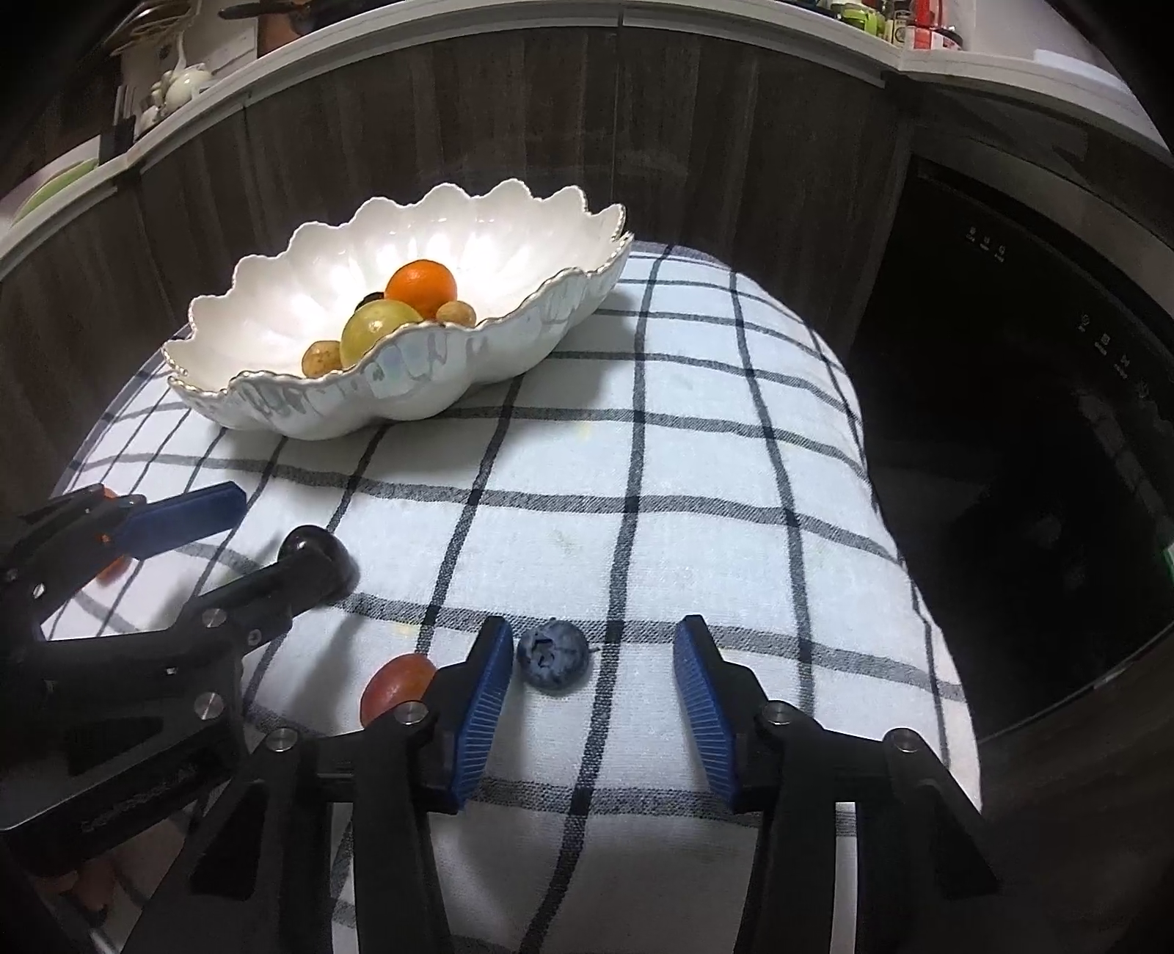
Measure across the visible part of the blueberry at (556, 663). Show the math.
Actual span ≈ 1.9 cm
Edge pixels: (544, 625), (565, 689)
Span in pixels = √((565 − 544)² + (689 − 625)²) = 67 px
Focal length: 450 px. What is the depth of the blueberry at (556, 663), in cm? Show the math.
Distance from the camera = focal length × actual span / span in pixels = 450 × 1.9 / 67 = 12.8 cm
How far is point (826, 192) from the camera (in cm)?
45.3
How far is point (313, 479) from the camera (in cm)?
17.9
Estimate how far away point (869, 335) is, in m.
0.553
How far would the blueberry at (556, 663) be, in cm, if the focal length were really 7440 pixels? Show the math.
Distance from the camera = focal length × actual span / span in pixels = 7440 × 1.9 / 67 = 211.0 cm
